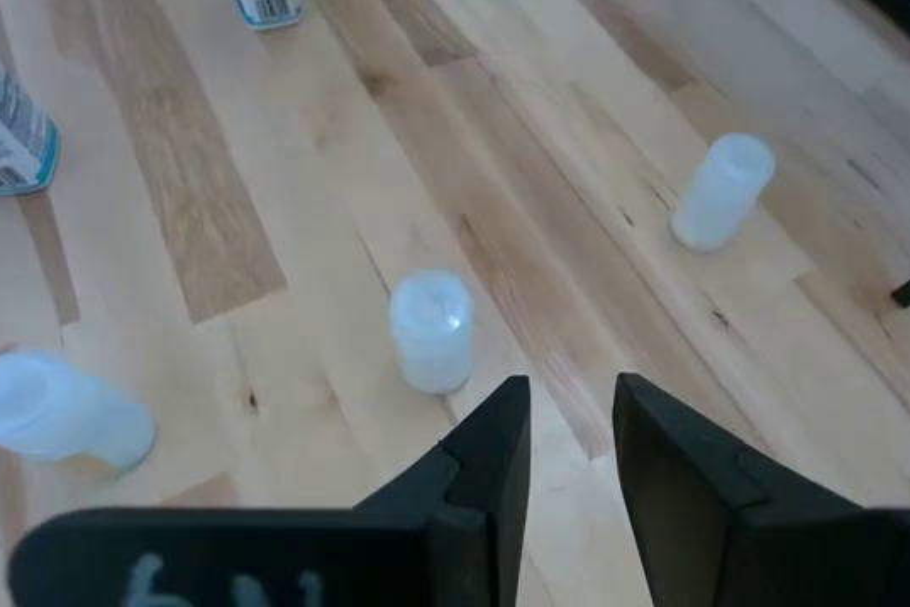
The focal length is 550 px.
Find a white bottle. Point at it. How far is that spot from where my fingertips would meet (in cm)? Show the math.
Where the fingertips would meet: at (573, 398), depth ≈ 10.9 cm
White bottle: at (736, 173), depth ≈ 26.2 cm
Ahead = object depth − fingertip depth = 26.2 − 10.9 = 15.3 cm
Right of the fingertips ≈ 9.3 cm
Down from the fingertips ≈ -8.1 cm
Straight-line distance = √(ahead² + right² + down²) = √(15.3² + 9.3² + (-8.1)²) = 19.7 cm
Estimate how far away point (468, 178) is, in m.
0.322
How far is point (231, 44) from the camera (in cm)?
35.6
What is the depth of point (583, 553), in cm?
23.3
